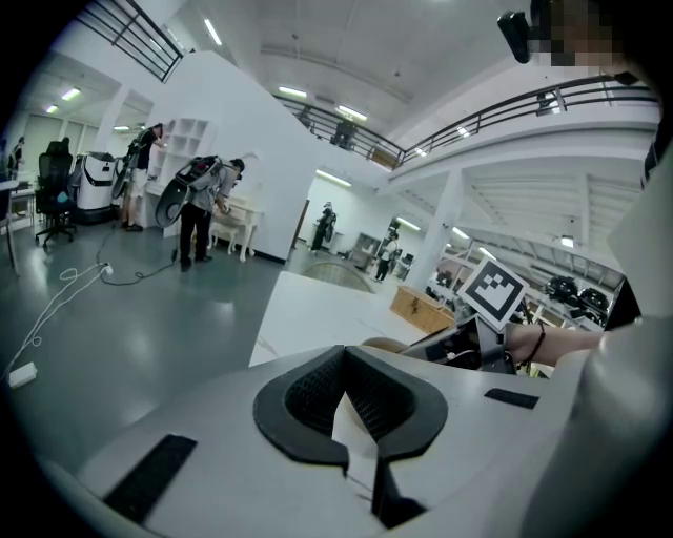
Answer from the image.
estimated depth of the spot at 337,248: 5.21 metres
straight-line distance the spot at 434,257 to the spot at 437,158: 1.71 metres
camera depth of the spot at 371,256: 5.46 metres
